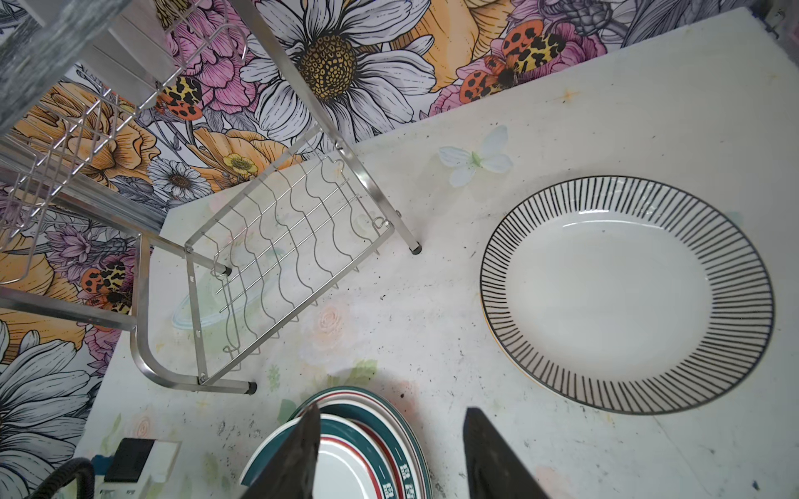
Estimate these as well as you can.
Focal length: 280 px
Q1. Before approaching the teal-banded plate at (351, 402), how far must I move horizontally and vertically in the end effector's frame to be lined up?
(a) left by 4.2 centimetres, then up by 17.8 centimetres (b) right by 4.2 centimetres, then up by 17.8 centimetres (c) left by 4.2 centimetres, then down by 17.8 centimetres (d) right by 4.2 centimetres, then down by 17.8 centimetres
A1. c

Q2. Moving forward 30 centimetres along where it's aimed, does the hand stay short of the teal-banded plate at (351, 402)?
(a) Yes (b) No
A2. b

